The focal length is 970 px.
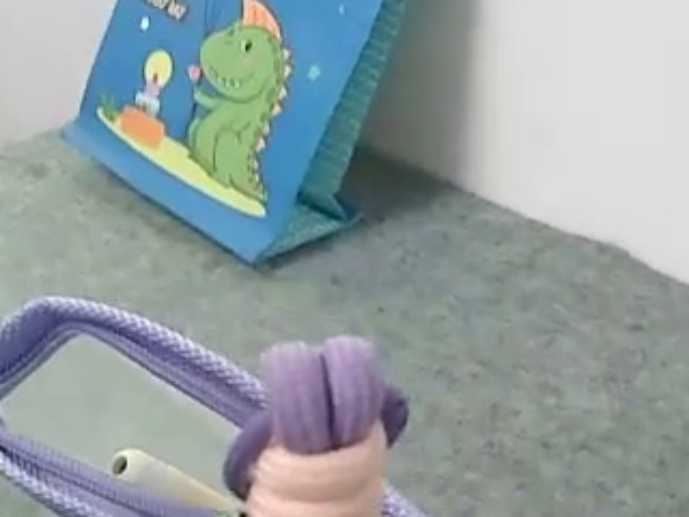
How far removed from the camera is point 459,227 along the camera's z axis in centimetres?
57.1

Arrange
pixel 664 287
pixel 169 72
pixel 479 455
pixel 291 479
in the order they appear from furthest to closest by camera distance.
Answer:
pixel 169 72 → pixel 664 287 → pixel 479 455 → pixel 291 479

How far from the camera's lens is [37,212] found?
594mm

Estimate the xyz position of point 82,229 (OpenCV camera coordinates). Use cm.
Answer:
(-15.3, -1.6, 57.8)

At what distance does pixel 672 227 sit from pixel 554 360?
0.109m

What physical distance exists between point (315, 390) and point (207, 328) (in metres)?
0.399

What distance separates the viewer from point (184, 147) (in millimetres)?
572

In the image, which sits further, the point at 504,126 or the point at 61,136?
the point at 61,136

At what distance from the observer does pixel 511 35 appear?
1.767 feet

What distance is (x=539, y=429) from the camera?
0.428 metres

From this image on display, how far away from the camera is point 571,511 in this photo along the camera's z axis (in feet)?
1.270

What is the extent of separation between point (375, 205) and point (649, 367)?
201 mm

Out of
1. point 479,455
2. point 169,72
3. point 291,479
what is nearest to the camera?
point 291,479

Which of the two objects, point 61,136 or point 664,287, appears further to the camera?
point 61,136

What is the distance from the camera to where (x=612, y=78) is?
0.505 metres

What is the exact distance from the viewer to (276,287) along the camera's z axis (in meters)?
0.524

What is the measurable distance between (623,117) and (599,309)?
0.100m

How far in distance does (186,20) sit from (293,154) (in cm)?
11.3

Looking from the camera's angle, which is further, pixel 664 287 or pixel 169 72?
pixel 169 72

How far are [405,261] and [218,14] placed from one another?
0.175 metres

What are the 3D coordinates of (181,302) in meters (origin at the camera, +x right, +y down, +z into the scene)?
(-0.086, 0.023, 0.514)

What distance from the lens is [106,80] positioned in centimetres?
61.3

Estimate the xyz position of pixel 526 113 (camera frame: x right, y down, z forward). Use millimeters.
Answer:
(102, -81, 553)
